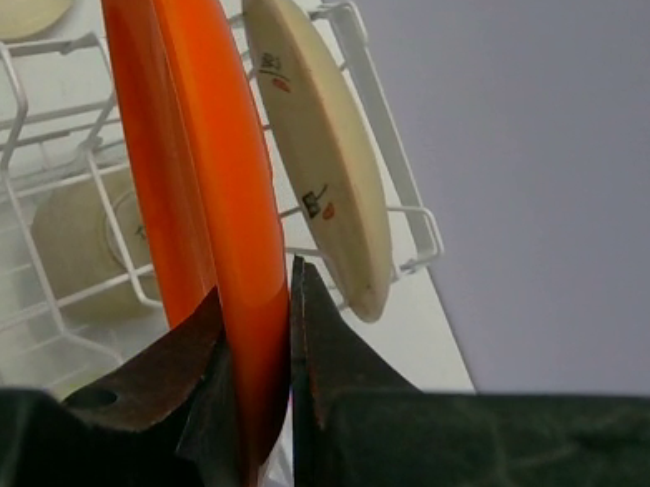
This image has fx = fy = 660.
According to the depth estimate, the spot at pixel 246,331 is 101 mm from the camera.
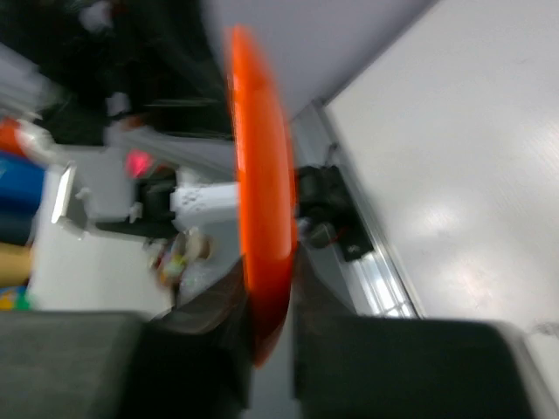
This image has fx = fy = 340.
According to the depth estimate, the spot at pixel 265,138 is 97 mm from the camera.
